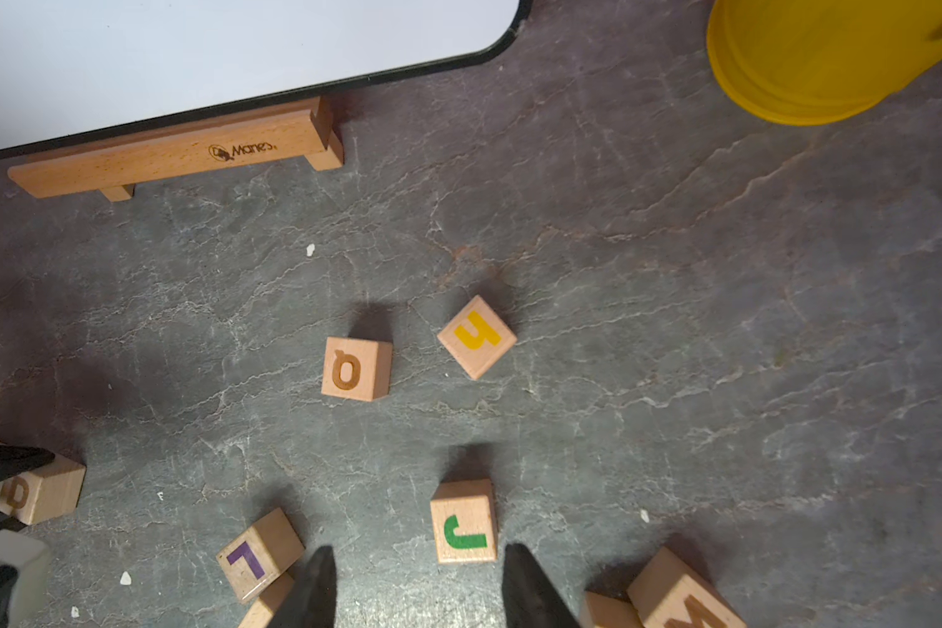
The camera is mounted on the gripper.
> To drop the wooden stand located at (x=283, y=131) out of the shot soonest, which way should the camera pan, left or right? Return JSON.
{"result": "right"}
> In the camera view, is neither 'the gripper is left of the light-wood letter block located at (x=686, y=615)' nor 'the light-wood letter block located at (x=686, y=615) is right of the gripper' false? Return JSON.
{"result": "yes"}
